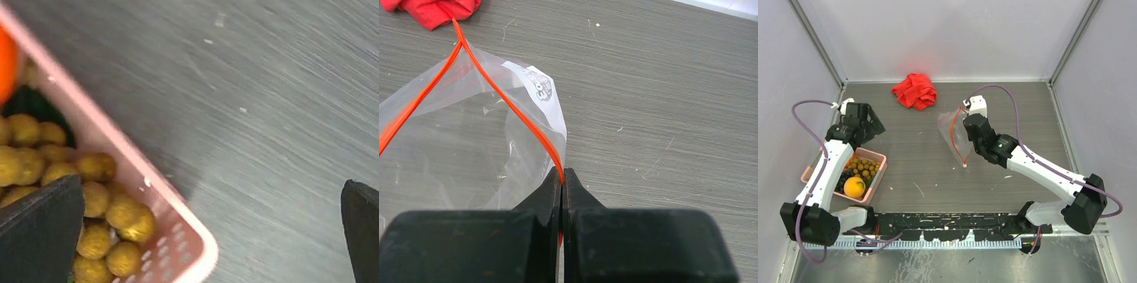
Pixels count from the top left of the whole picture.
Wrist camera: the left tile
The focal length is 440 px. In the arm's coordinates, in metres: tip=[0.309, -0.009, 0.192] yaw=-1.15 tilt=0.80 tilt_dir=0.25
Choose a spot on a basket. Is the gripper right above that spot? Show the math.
Basket: pixel (184, 241)
Spot straight below the gripper: (171, 135)
Error right in the image ~ 0.005 m
Error up in the image ~ -0.062 m
Image right, in the arm's axes = (cos(yaw), sin(yaw)) = (cos(-1.15), sin(-1.15)) = (0.408, -0.913)
Image up, in the arm's axes = (-sin(yaw), cos(yaw)) = (0.913, 0.408)
Move = error right * image right + error up * image up = 0.005 * (0.408, -0.913) + (-0.062) * (0.913, 0.408) = (-0.055, -0.030) m
New position = tip + move = (0.309, -0.009) + (-0.055, -0.030) = (0.254, -0.039) m
Length of the move = sqrt((-0.055)**2 + (-0.030)**2) = 0.063 m
Lined up (within 0.02 m)? 0.063 >= 0.02, so no
